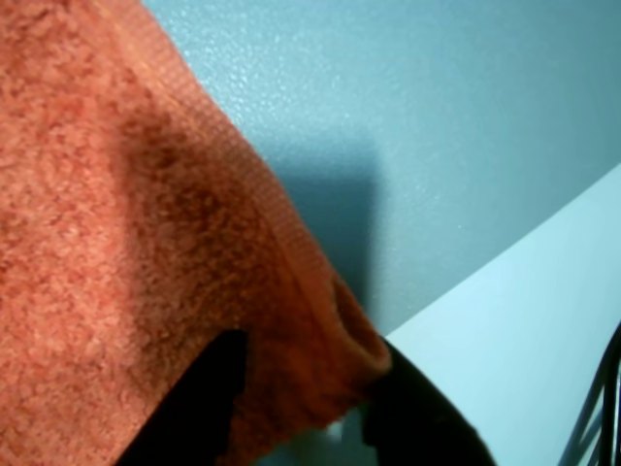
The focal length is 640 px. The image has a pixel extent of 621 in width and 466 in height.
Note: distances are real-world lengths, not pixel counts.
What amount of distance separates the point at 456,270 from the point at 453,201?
0.017m

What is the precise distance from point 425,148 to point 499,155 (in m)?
0.018

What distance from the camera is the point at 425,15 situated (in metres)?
0.128

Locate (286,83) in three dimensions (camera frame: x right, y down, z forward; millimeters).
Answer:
(-9, -29, 126)

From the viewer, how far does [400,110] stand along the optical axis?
13.3cm

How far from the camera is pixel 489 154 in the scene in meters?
0.141

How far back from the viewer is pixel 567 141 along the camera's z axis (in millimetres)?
144

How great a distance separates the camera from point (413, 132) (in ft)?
0.443

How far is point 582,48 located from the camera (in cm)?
13.7

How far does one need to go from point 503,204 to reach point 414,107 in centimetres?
3.2

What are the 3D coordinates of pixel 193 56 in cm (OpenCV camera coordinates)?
(-2.6, -3.3, 12.0)

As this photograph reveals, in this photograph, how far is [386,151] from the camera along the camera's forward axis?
135 millimetres

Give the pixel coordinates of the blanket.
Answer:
(116, 243)

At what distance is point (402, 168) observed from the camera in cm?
13.7
